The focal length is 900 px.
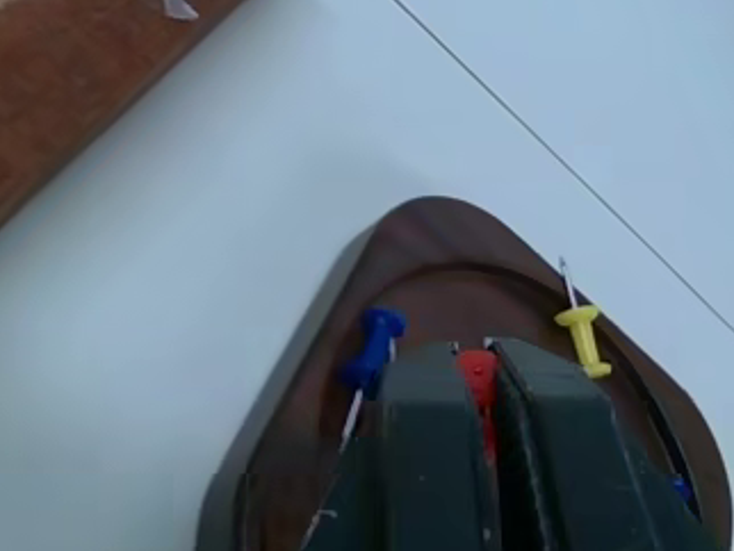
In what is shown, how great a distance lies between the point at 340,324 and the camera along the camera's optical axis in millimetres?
134

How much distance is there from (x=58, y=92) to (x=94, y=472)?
1.93 inches

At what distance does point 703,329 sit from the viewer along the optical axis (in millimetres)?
220

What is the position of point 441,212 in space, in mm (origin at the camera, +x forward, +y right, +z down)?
(156, 13, -11)

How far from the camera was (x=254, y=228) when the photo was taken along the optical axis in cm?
14.1

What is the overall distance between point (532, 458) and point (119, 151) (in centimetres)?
8.4

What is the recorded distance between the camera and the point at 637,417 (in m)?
0.17

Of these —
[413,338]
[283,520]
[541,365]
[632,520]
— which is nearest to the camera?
[632,520]

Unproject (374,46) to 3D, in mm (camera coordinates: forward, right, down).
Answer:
(183, 2, -46)

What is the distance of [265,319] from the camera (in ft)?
0.44

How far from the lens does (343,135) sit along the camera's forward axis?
6.46 inches

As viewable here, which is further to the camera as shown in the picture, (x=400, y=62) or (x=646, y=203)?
(x=646, y=203)

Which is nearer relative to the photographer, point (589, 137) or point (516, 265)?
point (516, 265)

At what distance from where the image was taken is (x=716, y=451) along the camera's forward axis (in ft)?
0.60

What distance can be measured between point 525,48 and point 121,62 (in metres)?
0.13

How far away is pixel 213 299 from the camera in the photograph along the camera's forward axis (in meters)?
0.13

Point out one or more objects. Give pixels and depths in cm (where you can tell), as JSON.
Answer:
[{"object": "blue pin", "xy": [370, 347], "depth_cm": 13.6}, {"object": "dark brown tray", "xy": [245, 533], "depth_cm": 11.0}, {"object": "yellow pin", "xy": [582, 342], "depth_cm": 16.5}, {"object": "red pushpin", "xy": [475, 379]}]

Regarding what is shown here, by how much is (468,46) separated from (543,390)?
0.14 meters
